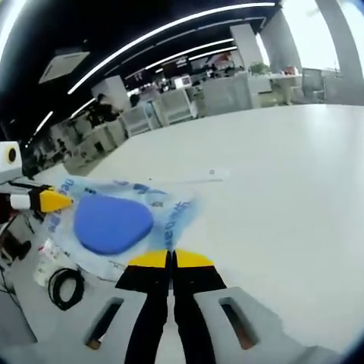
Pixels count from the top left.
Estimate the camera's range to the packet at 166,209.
roughly 0.18 meters
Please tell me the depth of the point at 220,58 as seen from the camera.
roughly 4.07 meters
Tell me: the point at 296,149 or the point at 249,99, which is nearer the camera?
the point at 296,149
